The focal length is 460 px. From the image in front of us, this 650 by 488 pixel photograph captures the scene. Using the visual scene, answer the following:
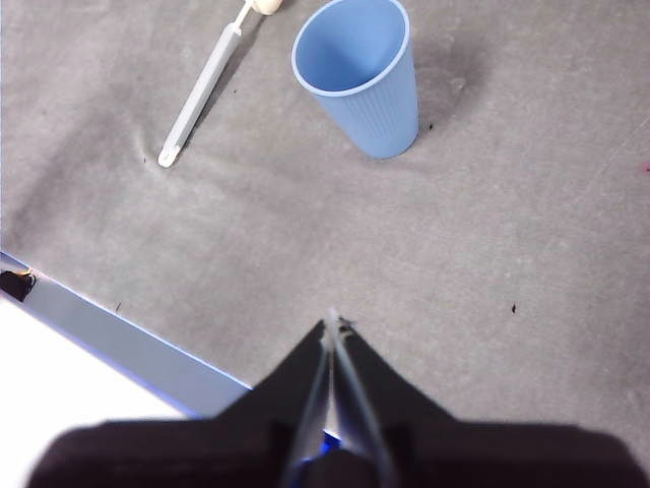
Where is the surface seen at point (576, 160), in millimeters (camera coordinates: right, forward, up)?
(176, 334, 60)

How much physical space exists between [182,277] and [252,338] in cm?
9.8

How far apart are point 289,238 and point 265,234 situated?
25 millimetres

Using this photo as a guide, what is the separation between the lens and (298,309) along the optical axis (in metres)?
0.374

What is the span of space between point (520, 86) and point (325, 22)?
0.163 metres

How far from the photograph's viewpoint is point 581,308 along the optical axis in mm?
302

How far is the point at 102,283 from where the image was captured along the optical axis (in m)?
0.455

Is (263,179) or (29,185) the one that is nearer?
(263,179)

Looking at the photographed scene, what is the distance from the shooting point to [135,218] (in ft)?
1.541

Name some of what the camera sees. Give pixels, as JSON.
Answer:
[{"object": "pale blue strip", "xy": [122, 341]}, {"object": "cup", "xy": [361, 75]}]

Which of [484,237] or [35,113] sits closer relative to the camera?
[484,237]

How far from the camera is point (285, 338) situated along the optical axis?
1.210 feet

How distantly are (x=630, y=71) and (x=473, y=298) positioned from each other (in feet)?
0.678

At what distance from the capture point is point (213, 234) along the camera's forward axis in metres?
0.428

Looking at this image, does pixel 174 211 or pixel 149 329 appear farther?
pixel 174 211

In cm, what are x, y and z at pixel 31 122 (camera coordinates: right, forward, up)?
(-38.7, 59.0, 15.4)

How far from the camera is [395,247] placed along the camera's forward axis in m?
0.361

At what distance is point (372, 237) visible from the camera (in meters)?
0.371
